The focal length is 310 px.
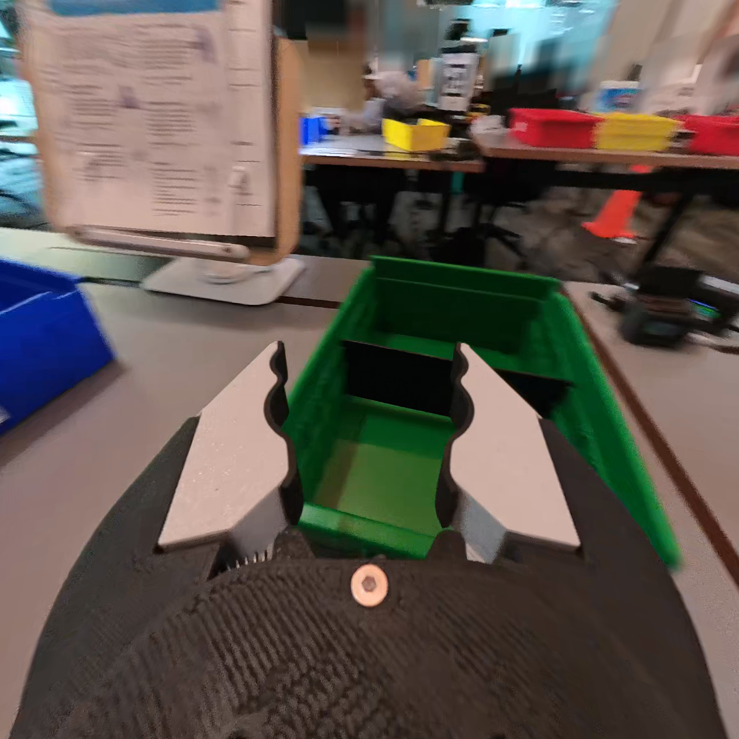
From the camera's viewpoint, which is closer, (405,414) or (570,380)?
(570,380)

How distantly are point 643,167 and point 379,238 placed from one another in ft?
5.27

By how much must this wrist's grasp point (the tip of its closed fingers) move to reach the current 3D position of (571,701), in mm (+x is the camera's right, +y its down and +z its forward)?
(25, 56, -114)

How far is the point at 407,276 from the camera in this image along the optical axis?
1.228ft

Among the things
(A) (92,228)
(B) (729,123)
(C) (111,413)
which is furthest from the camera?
(B) (729,123)

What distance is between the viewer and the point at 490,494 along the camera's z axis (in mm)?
68

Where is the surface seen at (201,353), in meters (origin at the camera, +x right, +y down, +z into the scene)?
(-0.211, -0.021, 0.391)

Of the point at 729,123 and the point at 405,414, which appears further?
the point at 729,123

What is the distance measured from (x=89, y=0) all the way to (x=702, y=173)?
204.9cm

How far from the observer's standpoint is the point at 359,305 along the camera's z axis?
1.087 feet

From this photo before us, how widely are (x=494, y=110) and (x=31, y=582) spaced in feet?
8.75

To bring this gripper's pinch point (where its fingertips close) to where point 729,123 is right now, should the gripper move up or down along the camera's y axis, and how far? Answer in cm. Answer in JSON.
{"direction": "up", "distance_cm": 98.3}

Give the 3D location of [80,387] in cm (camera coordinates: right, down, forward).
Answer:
(-32.0, 2.0, 34.3)

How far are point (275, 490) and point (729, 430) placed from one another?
18.92 inches

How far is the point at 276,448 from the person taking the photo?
79mm

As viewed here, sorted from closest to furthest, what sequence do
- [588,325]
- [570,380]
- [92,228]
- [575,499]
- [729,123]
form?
[575,499], [570,380], [92,228], [588,325], [729,123]

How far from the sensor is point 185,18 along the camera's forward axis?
32.8 centimetres

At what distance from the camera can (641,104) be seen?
1.56 meters

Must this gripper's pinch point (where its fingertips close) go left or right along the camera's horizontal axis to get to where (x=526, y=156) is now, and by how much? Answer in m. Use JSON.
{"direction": "right", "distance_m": 0.665}

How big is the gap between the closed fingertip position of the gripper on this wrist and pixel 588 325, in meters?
0.46

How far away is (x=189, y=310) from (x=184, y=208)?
144 mm

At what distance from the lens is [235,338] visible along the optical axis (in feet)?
1.36

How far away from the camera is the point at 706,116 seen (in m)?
1.49

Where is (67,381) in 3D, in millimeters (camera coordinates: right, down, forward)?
(-324, 13, 333)

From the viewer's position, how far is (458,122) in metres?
2.12

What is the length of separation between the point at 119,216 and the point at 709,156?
201.9cm

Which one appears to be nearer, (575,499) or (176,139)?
(575,499)
